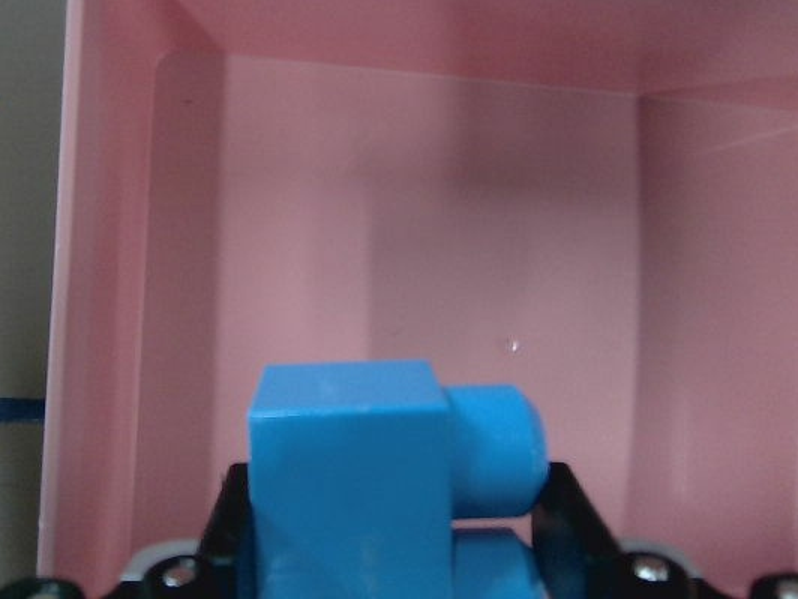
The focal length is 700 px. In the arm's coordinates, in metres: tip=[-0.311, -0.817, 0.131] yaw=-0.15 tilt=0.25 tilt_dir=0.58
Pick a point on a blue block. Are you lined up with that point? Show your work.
Blue block: pixel (350, 472)
Spot straight below the gripper: (406, 491)
Gap right in the picture ≈ -0.019 m
Gap up in the picture ≈ 0.014 m
Picture right, in the arm's axes = (cos(yaw), sin(yaw)) = (cos(-0.15), sin(-0.15)) = (0.989, -0.149)
Picture up, in the arm's axes = (-sin(yaw), cos(yaw)) = (0.149, 0.989)
Move = gap right * picture right + gap up * picture up = -0.019 * (0.989, -0.149) + 0.014 * (0.149, 0.989) = (-0.017, 0.017) m
Goal = tip + move = (-0.311, -0.817) + (-0.017, 0.017) = (-0.328, -0.800) m
Distance to move = sqrt((-0.017)^2 + 0.017^2) = 0.024 m
Lined up (within 0.02 m)? 0.024 >= 0.02, so no
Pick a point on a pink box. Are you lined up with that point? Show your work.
Pink box: pixel (530, 167)
Spot straight below the gripper: (406, 491)
Gap right in the picture ≈ 0.091 m
Gap up in the picture ≈ 0.096 m
Picture right, in the arm's axes = (cos(yaw), sin(yaw)) = (cos(-0.15), sin(-0.15)) = (0.989, -0.149)
Picture up, in the arm's axes = (-sin(yaw), cos(yaw)) = (0.149, 0.989)
Move = gap right * picture right + gap up * picture up = 0.091 * (0.989, -0.149) + 0.096 * (0.149, 0.989) = (0.104, 0.081) m
Goal = tip + move = (-0.311, -0.817) + (0.104, 0.081) = (-0.207, -0.736) m
Distance to move = sqrt(0.104^2 + 0.081^2) = 0.132 m
Lined up (within 0.02 m)? 0.132 >= 0.02, so no
